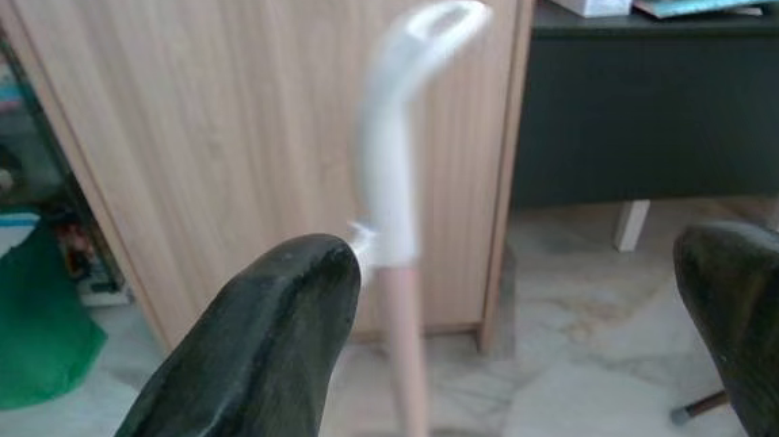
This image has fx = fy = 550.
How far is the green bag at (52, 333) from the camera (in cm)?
96.1
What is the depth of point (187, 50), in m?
0.634
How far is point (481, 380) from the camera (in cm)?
101.2
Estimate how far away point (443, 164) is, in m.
0.778
